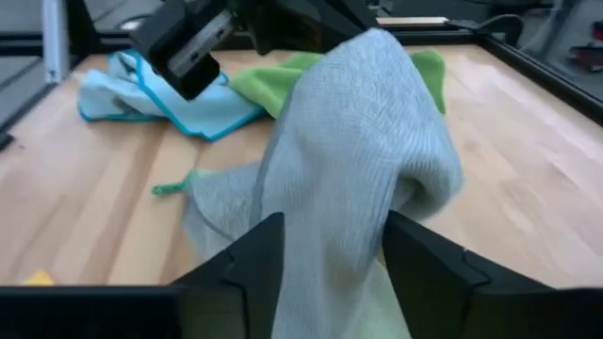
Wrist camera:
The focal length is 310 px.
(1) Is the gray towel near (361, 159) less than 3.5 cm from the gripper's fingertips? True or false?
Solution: True.
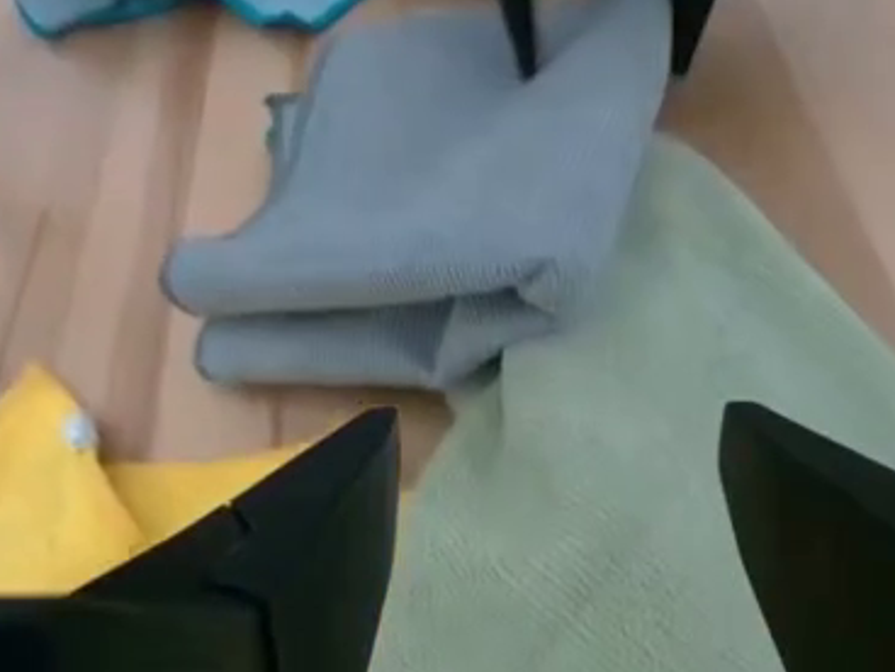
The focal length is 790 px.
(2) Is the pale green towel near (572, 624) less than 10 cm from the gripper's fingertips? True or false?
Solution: True.
